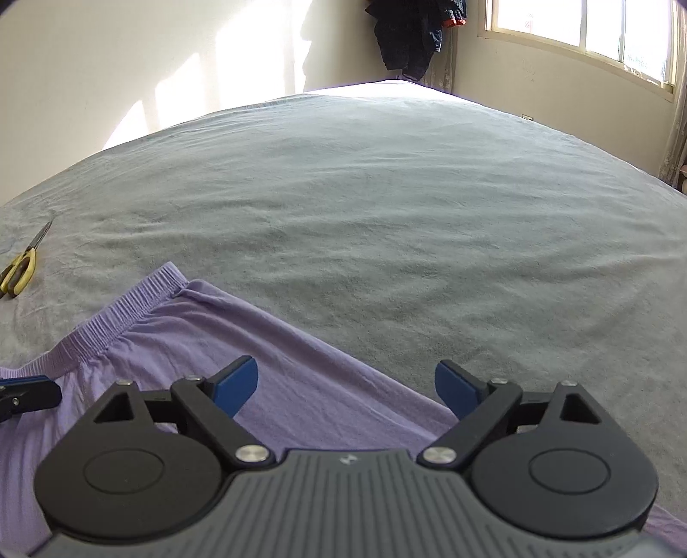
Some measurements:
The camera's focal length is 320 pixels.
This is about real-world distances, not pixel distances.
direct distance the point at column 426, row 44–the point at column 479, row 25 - 0.51 m
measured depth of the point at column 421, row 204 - 0.34 m
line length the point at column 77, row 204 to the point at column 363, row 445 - 0.58 m
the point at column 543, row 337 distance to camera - 0.20 m
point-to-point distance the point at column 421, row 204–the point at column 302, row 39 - 1.73 m
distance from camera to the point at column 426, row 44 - 1.54 m
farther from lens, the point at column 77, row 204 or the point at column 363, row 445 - The point at column 77, row 204
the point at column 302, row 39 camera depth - 1.42 m
